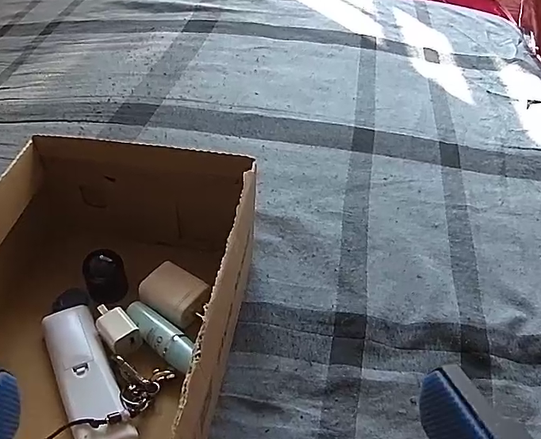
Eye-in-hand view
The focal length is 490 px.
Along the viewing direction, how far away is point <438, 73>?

Maybe 0.762 meters.

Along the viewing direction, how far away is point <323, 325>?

Maybe 0.416 meters.

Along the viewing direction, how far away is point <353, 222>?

Maybe 0.510 meters.

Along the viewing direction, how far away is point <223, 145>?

Maybe 0.598 meters.

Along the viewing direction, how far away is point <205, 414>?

Maybe 0.308 meters.

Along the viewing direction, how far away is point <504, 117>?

Maybe 0.676 meters.

